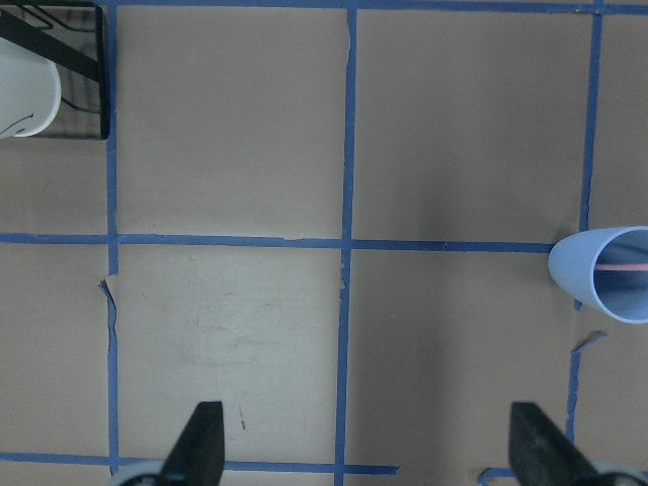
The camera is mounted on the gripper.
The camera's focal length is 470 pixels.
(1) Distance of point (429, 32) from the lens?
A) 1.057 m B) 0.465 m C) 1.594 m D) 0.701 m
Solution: B) 0.465 m
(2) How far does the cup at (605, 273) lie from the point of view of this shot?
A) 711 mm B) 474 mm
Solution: B) 474 mm
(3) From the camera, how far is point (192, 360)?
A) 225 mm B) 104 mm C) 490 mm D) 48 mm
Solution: C) 490 mm
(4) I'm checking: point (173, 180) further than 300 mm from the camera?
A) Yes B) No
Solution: A) Yes
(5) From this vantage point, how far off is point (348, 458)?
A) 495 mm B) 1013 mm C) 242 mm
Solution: A) 495 mm
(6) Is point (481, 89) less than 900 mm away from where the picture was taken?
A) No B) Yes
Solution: B) Yes
